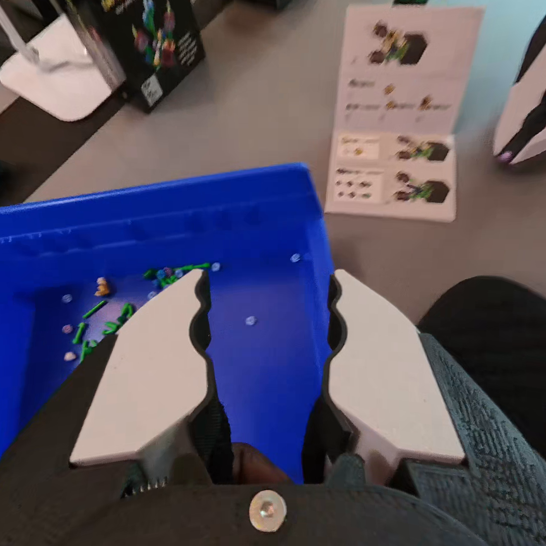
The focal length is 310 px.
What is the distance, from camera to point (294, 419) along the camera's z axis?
0.787ft

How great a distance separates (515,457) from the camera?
0.190 feet

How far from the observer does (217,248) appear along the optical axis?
28.1 centimetres

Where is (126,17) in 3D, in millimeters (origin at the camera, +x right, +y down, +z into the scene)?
(-139, -240, 314)

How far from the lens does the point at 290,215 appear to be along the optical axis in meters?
0.253

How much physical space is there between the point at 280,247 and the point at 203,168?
13.5 centimetres

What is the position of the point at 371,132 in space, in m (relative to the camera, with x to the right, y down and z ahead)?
(0.104, -0.146, 0.343)

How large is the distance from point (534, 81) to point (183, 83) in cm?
35.7

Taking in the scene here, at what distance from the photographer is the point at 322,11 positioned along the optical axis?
16.81 inches

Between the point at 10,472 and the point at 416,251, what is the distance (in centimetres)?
30.2

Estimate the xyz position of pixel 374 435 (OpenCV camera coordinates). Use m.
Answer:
(0.021, 0.034, 0.062)

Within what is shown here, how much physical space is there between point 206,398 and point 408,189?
0.305 metres

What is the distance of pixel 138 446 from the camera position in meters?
0.060

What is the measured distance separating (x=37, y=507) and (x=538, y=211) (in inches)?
15.31

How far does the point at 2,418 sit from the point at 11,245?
0.462 feet

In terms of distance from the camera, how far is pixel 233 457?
0.187 meters

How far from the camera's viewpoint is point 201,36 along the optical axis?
1.408 ft

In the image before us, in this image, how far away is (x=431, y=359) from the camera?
0.081 metres
